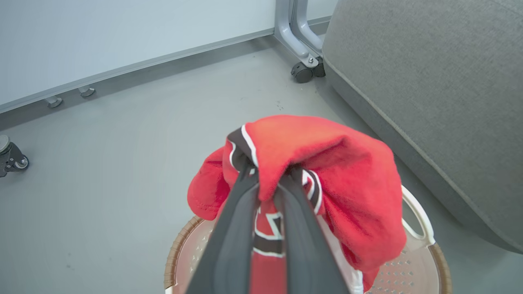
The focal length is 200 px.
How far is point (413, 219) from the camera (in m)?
0.259
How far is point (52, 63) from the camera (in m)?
0.423
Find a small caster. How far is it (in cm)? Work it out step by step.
Location: (302, 72)
Opposite edges: (292, 68), (310, 79)
Size in the image = sqrt((310 - 292)**2 + (79 - 68)**2) = 21 px
Physical size ~ 6.5 cm
Distance = focal length * physical size / size in the image = 200 * 6.5 / 21 = 61.9 cm
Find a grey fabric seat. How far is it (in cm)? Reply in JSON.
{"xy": [423, 58], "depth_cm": 29.3}
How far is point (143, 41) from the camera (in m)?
0.486
